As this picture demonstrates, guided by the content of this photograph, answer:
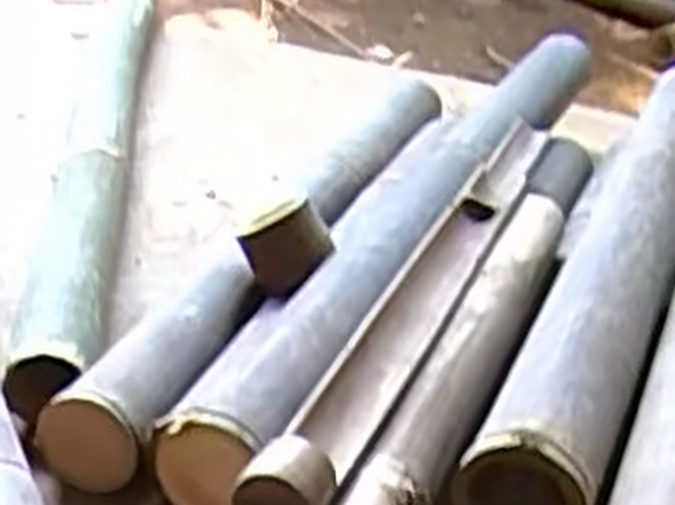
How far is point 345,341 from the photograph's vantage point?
806 millimetres

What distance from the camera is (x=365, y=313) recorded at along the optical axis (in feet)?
2.76

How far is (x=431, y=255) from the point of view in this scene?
942 mm

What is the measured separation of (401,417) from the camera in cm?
75.0

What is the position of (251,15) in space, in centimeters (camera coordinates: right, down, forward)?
(-17.0, -46.7, 244.5)

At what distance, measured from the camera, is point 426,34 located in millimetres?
2600

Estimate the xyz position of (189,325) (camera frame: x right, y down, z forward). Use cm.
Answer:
(-11.2, 5.5, 93.4)

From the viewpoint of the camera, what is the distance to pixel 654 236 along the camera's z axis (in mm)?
966

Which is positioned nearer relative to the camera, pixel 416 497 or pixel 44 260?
pixel 416 497

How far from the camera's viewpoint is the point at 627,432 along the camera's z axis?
2.537 ft

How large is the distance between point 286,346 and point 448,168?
342mm

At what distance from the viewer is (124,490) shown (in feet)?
2.76

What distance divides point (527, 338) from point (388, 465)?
0.18 metres

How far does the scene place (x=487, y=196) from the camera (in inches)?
40.55

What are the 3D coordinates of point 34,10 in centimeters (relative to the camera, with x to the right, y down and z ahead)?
(-45.7, -36.3, 186.2)

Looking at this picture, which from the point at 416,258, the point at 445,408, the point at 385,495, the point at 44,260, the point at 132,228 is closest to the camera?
the point at 385,495

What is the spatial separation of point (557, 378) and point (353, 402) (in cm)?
12.9

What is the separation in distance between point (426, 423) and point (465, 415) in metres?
0.04

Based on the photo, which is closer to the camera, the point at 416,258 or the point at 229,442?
the point at 229,442

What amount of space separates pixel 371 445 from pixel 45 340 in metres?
0.31

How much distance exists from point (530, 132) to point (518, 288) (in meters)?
0.32

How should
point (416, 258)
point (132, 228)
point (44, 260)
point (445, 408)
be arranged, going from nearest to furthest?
1. point (445, 408)
2. point (416, 258)
3. point (44, 260)
4. point (132, 228)

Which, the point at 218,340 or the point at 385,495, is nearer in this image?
the point at 385,495
